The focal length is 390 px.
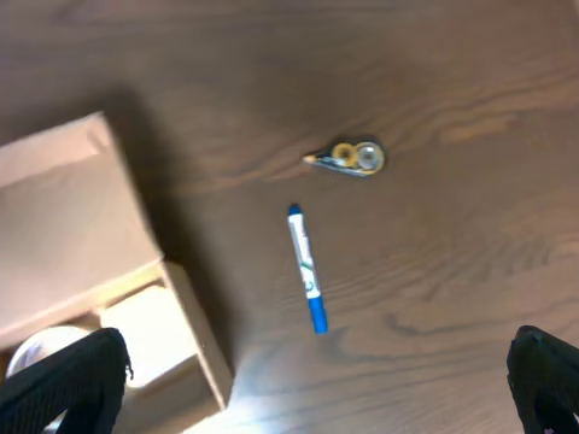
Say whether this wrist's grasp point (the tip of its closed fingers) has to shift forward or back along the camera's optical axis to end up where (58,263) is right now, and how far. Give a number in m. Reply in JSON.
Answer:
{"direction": "forward", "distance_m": 0.248}

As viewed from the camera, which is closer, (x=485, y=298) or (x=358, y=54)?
(x=485, y=298)

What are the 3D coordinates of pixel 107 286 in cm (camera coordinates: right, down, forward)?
(-14.9, 5.7, 33.3)

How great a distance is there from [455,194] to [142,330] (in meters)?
0.384

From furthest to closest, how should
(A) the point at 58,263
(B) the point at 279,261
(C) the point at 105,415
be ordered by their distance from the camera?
(B) the point at 279,261
(A) the point at 58,263
(C) the point at 105,415

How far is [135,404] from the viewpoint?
0.399 meters

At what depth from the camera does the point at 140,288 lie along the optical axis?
41.8 centimetres

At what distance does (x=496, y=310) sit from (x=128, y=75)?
513 millimetres

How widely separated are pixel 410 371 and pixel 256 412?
0.174m

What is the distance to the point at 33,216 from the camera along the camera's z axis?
1.181 feet

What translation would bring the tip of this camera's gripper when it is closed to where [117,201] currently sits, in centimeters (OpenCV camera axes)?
(-15.9, -4.8, 26.5)

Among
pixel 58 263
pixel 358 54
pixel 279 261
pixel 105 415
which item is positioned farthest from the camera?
pixel 358 54

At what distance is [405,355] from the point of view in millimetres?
433

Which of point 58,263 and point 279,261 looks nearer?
point 58,263

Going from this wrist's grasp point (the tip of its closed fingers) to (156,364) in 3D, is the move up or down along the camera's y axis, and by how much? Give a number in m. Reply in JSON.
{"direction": "down", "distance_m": 0.109}

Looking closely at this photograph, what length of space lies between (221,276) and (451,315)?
0.267 m

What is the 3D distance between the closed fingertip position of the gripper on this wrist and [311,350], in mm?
350

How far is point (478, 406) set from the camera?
1.405ft

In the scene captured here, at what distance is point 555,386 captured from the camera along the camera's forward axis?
0.244ft

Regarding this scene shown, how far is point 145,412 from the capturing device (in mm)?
385

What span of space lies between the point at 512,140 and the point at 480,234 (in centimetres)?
13.6

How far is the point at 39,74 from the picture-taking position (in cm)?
45.7

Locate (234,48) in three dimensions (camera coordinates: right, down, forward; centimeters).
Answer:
(-6.6, -20.6, 48.1)

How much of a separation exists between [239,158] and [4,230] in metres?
0.231

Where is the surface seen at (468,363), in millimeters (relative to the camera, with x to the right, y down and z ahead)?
(206, 168, 436)

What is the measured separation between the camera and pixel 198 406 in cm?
35.5

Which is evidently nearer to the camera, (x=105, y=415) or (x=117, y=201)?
(x=105, y=415)
